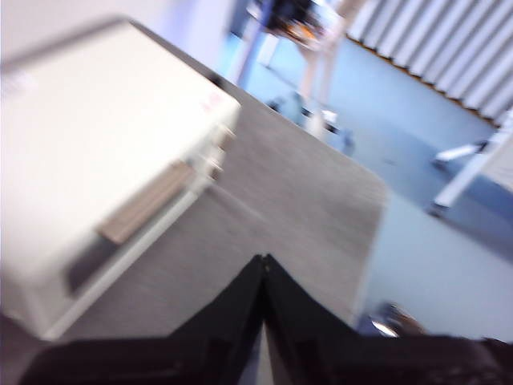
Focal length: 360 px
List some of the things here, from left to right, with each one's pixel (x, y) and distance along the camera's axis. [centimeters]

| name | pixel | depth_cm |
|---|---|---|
| white box | [88, 122] | 42.4 |
| wooden block | [133, 214] | 39.1 |

